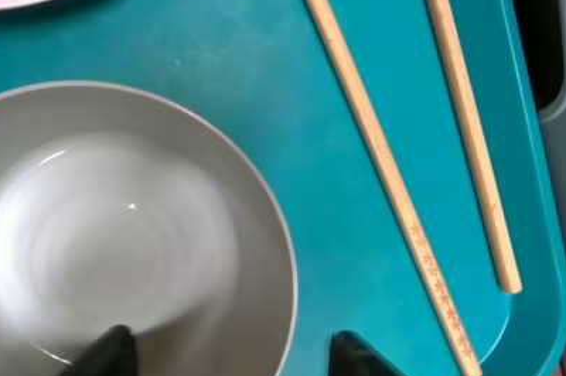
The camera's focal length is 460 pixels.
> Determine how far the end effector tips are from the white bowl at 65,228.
Approx. 0.096 m.
